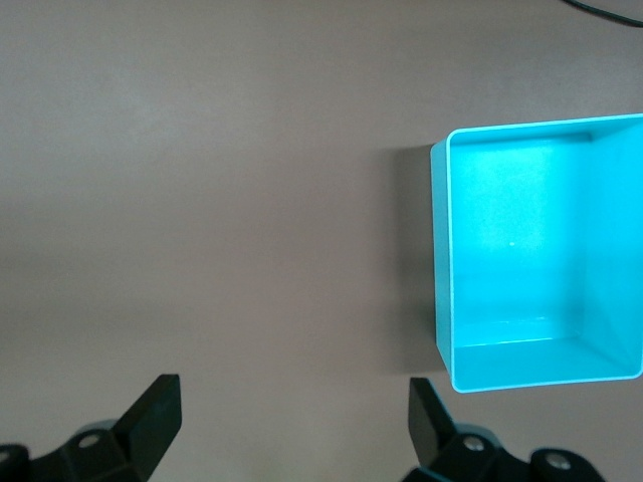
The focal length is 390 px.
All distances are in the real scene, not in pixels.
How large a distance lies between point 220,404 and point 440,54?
594 mm

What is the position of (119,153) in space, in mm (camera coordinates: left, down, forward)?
(280, -123, 528)

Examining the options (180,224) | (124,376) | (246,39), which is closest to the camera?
(246,39)

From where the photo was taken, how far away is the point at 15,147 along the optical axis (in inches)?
20.71

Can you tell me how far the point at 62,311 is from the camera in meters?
0.567

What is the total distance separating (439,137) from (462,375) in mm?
316

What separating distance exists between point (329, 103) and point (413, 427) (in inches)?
18.01

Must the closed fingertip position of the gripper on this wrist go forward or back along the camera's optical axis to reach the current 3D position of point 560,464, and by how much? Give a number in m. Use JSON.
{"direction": "back", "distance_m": 0.071}

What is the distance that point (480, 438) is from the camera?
0.342ft

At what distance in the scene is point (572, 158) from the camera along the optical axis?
53.0cm

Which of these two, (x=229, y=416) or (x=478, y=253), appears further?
(x=229, y=416)

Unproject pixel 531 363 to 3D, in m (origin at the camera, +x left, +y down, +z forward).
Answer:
(-0.275, 0.159, 0.509)

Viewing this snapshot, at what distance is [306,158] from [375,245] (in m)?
0.155

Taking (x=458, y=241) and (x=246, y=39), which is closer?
(x=246, y=39)

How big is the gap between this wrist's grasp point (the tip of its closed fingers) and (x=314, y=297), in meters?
0.403

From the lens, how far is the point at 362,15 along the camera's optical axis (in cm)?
50.0

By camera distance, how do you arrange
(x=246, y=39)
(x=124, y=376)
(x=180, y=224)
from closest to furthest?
(x=246, y=39) → (x=180, y=224) → (x=124, y=376)

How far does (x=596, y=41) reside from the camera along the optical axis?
0.508 m

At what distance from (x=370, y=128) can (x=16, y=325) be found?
0.590m

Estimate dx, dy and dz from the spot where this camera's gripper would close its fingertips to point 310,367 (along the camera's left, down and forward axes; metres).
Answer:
(0.009, 0.128, 0.422)

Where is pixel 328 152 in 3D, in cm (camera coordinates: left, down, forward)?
(-0.6, -12.3, 53.0)

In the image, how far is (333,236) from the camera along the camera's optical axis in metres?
0.551

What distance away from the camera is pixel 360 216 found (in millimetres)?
546

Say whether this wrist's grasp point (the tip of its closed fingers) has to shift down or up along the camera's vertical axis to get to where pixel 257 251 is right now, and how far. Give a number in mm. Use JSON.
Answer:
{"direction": "up", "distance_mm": 47}

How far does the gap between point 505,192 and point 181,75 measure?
18.41 inches

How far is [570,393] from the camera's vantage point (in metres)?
0.597
